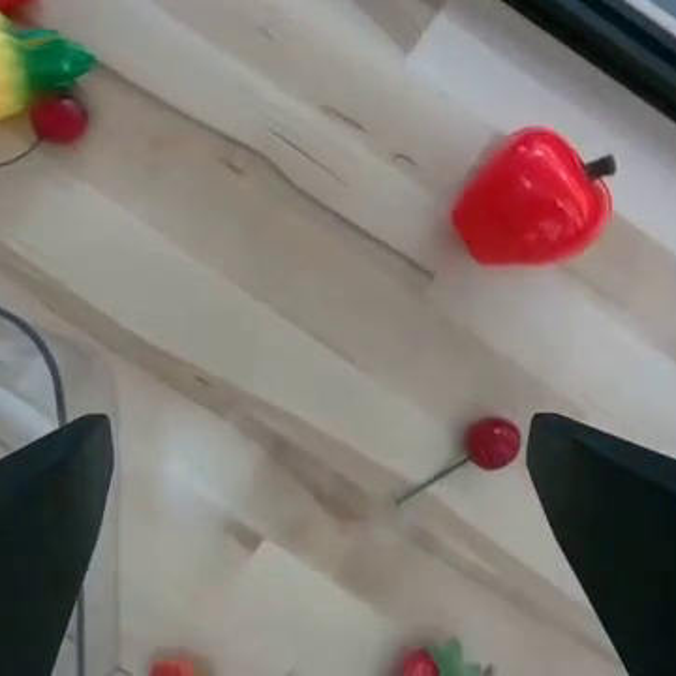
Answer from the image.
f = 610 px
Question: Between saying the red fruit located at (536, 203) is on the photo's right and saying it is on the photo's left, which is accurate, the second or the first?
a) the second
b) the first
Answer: b

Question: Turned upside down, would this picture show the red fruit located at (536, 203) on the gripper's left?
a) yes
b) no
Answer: a

